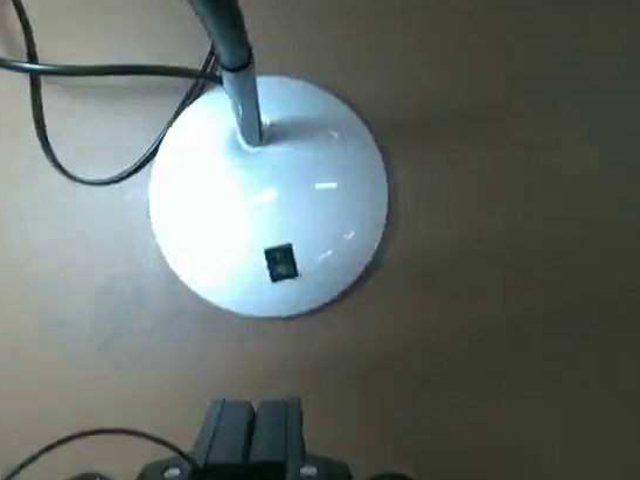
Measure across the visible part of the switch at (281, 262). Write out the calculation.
Real span ~ 2.0 cm
Opposite edges: (277, 245), (285, 279)
Span in pixels = sqrt((285 - 277)**2 + (279 - 245)**2) = 35 px
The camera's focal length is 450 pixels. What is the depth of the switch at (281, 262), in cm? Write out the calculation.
Distance = focal length * real span / span in pixels = 450 * 2.0 / 35 = 25.7 cm
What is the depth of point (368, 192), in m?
0.26
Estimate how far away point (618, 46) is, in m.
0.26
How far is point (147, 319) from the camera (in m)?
0.28
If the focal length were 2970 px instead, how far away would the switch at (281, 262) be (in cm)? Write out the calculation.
Distance = focal length * real span / span in pixels = 2970 * 2.0 / 35 = 169.7 cm
